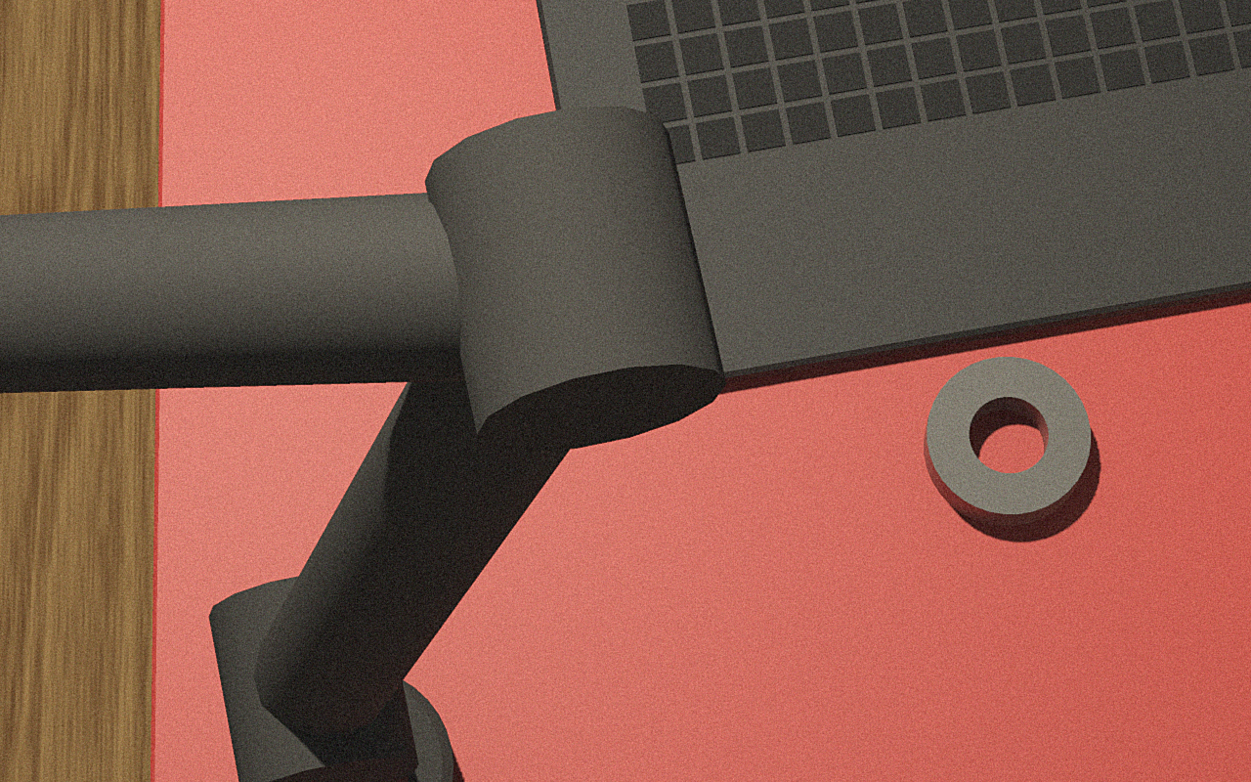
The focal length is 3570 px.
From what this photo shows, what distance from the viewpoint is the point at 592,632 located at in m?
1.43

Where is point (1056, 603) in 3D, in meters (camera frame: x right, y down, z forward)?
(0.173, 0.085, 1.434)

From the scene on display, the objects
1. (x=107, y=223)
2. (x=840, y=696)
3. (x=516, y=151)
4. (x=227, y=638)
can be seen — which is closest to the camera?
(x=516, y=151)

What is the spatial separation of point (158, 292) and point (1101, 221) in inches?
25.44

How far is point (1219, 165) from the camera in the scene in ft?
4.83

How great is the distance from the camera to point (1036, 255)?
57.60 inches

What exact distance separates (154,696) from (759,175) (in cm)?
32.6

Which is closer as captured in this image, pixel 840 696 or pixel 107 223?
pixel 107 223

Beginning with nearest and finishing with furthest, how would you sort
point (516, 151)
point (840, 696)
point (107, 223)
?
point (516, 151), point (107, 223), point (840, 696)

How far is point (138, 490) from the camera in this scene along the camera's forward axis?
2.34 m

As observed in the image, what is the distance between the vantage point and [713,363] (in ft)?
2.82

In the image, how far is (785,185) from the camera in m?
1.47

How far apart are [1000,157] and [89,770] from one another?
1011mm

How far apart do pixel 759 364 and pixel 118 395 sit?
3.240 feet

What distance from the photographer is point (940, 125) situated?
148.0 cm

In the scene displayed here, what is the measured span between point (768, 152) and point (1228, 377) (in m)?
0.21

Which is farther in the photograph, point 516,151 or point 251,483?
point 251,483

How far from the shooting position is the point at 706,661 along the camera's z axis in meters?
1.43

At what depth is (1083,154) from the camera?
147.5cm

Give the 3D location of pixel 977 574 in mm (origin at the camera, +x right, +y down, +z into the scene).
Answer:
(142, 74, 1437)

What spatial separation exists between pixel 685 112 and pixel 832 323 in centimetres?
10.9

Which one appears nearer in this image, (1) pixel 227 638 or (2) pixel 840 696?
(1) pixel 227 638

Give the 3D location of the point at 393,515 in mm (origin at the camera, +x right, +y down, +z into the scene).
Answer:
(-65, 35, 1006)
